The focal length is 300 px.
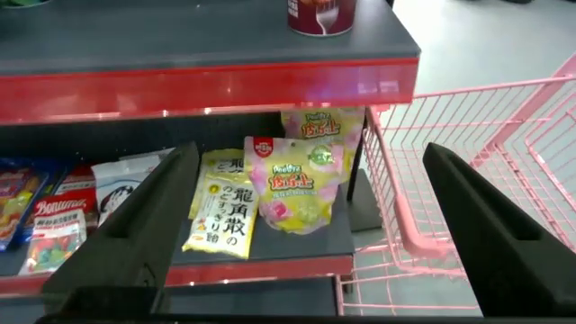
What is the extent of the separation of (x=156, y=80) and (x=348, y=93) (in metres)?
0.166

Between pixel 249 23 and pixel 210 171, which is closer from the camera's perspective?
pixel 249 23

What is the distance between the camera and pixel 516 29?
2492mm

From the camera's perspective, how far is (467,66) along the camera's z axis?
212.2cm

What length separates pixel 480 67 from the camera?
2.104 meters

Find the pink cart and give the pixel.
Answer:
(468, 154)

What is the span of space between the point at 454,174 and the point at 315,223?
0.496m

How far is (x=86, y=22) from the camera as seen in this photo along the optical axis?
0.317 metres

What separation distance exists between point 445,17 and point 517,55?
73.7cm

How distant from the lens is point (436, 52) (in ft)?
7.364

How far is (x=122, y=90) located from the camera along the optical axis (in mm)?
251

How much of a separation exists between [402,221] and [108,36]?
39.8 centimetres

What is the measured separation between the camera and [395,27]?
0.920 feet

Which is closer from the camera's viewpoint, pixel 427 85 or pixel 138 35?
pixel 138 35

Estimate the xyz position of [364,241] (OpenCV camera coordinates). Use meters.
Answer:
(0.297, 0.302, 1.126)

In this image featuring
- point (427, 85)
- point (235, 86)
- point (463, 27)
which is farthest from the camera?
point (463, 27)

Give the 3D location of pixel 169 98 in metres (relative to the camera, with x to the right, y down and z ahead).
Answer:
(-0.101, -0.055, 0.256)

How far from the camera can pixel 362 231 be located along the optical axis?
1147 mm
